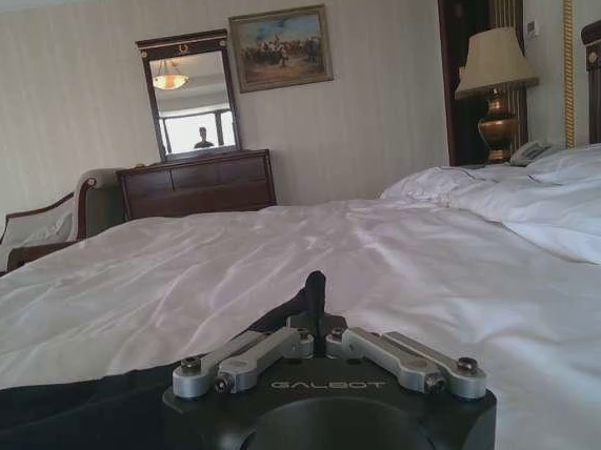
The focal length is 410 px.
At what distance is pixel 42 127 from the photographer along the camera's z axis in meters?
3.478

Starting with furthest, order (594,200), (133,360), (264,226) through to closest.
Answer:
(264,226), (594,200), (133,360)

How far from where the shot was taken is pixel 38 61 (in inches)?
133.48

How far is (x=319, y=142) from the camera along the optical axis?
3622 millimetres

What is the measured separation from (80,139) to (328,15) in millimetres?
2360

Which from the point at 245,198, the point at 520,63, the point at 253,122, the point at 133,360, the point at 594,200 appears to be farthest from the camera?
the point at 253,122

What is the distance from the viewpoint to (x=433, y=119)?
11.870 feet

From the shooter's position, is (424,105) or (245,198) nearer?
(245,198)

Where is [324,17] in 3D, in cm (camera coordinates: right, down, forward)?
(20.2, -173.2, 344.3)

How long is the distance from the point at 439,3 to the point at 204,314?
364.7cm

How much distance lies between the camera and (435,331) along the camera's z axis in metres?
0.431

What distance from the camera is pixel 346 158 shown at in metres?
3.653

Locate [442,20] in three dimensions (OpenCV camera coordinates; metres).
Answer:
(1.161, -1.674, 3.384)

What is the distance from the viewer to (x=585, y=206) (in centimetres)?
60.3

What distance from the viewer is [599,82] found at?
1806 millimetres

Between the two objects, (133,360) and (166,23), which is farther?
(166,23)

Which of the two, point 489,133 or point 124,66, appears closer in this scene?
point 489,133

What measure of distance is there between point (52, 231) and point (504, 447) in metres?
3.349

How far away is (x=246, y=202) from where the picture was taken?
10.457 ft

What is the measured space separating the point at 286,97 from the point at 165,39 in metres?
1.088

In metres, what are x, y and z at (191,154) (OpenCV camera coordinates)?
(-0.941, -0.610, 3.548)

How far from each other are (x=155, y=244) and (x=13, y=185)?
10.490ft

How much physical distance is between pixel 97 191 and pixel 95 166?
671 mm
